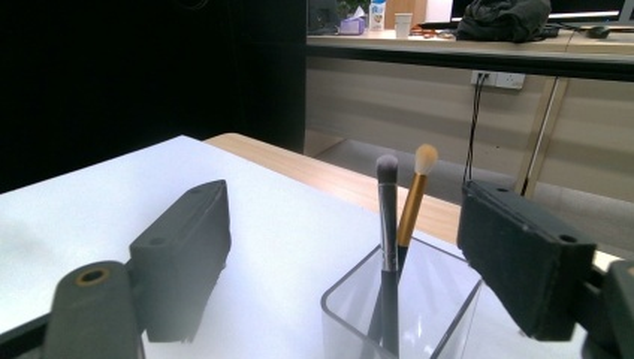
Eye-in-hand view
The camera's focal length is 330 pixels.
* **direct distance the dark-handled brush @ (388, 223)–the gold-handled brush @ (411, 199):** 0.6 inches.
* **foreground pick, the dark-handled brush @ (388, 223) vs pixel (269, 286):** The dark-handled brush @ (388, 223).
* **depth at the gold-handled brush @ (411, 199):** 5.9 inches.
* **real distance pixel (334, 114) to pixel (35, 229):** 57.8 inches.
